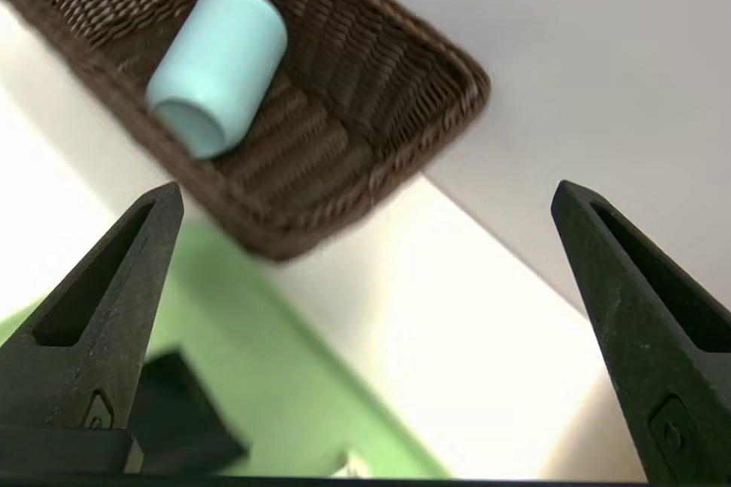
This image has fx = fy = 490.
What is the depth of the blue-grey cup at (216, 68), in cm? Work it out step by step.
Real size ≈ 6.7 cm
Edges: (172, 42), (263, 97)
Size in the image = √((263 - 172)² + (97 - 42)²) = 106 px
Depth = focal length · real size / size in the image = 490 · 6.7 / 106 = 31.0 cm
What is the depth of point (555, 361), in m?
0.329
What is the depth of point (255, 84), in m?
0.323
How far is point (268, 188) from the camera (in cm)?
34.7
